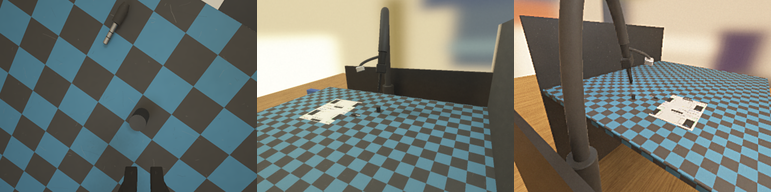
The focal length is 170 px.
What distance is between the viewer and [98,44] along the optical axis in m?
0.227

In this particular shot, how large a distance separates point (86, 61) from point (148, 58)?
87mm

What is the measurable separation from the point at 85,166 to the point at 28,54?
0.630 ft

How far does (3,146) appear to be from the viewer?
308 millimetres

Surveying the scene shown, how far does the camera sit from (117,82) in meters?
0.231

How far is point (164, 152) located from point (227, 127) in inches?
3.65

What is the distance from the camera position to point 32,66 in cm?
26.0

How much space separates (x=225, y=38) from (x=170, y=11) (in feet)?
0.240

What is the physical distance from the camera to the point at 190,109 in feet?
0.698

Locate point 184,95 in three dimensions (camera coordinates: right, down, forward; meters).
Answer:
(0.074, -0.001, 0.211)

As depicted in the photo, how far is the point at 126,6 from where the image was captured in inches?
7.76

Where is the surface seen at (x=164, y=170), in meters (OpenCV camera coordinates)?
(0.054, 0.111, 0.241)

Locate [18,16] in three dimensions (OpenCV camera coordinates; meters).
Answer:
(-0.154, -0.114, 0.248)

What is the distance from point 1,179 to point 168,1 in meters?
0.410

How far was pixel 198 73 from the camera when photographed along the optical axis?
20.1 centimetres

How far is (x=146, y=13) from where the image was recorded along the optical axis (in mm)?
203

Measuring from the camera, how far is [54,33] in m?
0.240
